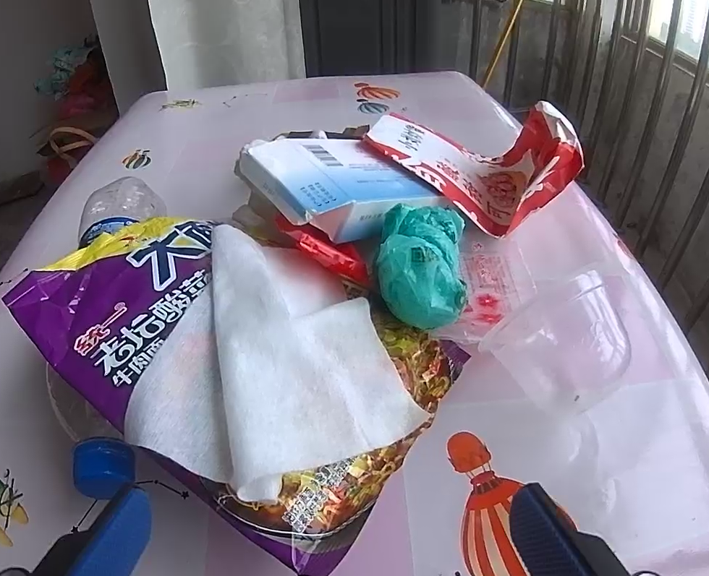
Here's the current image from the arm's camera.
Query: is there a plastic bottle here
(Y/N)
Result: Y
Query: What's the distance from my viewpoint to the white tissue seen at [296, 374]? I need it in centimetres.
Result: 17.2 centimeters
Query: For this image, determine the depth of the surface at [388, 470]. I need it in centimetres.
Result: 17.0 centimeters
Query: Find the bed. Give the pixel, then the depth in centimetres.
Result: not in frame
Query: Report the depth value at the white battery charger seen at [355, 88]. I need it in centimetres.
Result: not found
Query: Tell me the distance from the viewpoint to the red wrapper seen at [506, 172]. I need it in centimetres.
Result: 41.0 centimeters
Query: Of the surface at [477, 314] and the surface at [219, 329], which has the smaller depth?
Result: the surface at [219, 329]
